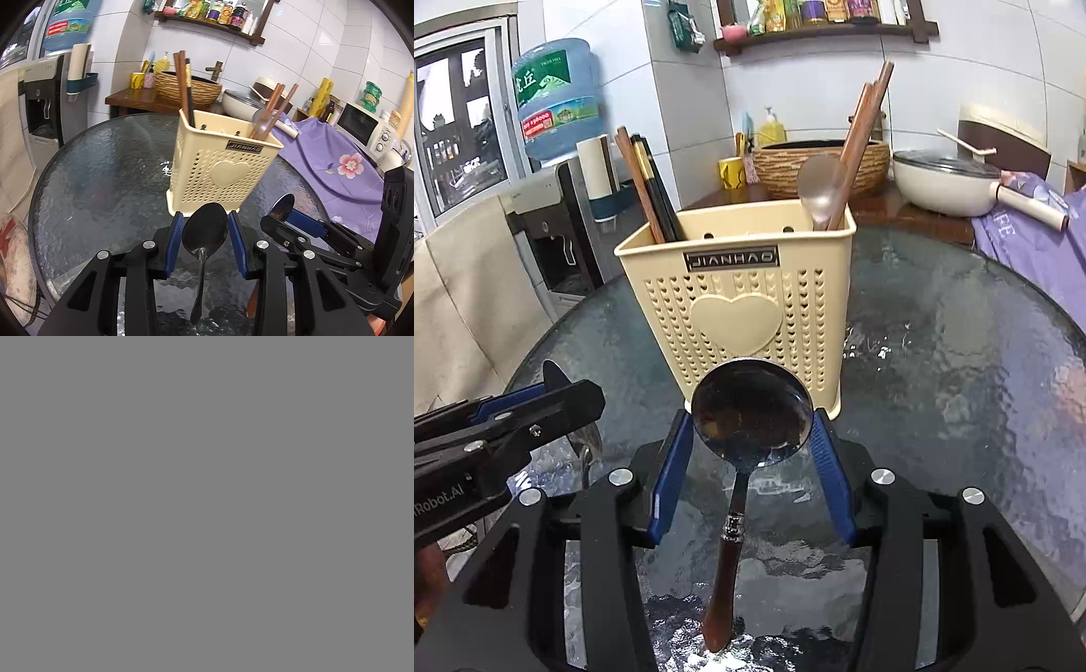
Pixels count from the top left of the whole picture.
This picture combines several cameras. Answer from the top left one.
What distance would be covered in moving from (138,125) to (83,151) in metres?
0.209

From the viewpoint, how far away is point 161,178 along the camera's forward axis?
316 millimetres

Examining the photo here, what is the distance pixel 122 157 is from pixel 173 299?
1.002 ft

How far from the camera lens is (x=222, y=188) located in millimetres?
235

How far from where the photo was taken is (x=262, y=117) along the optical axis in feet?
0.777

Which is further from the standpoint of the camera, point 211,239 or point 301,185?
point 301,185

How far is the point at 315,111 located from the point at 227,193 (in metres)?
1.191

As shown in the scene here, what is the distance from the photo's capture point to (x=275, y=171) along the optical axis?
49.8cm

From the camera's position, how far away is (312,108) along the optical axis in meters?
0.968

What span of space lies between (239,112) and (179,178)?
65.5cm

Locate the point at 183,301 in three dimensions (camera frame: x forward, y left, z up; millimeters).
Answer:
(151, 30, -162)

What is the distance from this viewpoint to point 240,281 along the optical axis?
19.2cm

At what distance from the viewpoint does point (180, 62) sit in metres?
0.161

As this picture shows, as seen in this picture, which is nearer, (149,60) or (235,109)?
(235,109)

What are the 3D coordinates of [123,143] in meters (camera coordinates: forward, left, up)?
(0.369, 0.216, 0.080)

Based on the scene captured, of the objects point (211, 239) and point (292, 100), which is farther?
point (292, 100)

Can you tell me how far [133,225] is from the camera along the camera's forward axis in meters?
0.217
